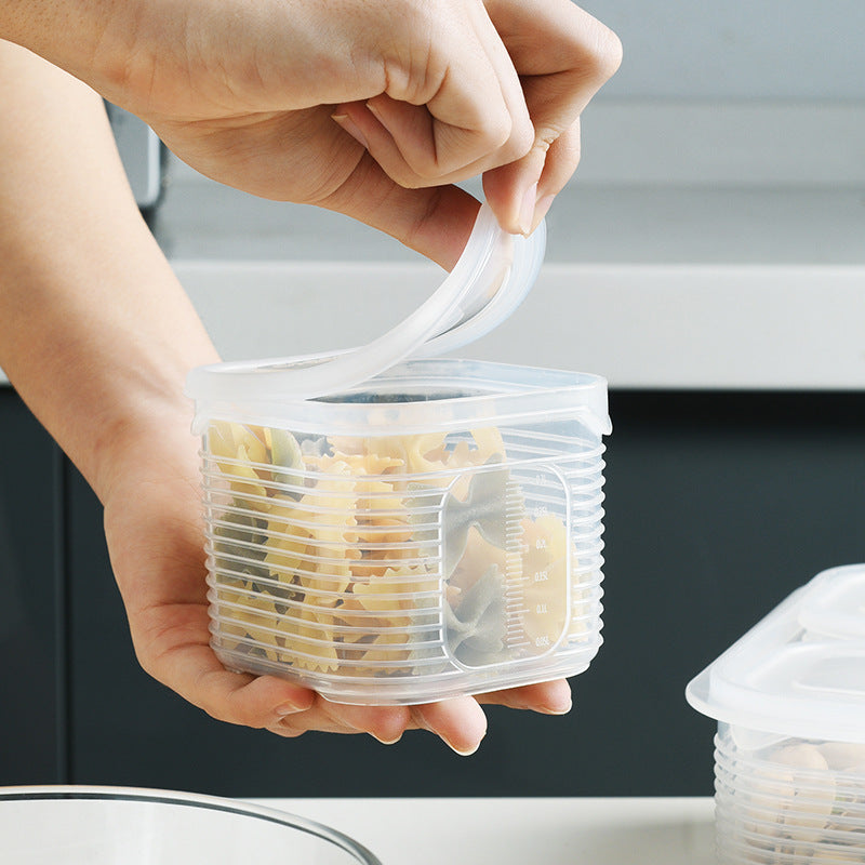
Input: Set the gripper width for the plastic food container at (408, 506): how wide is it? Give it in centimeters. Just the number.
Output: 11.5
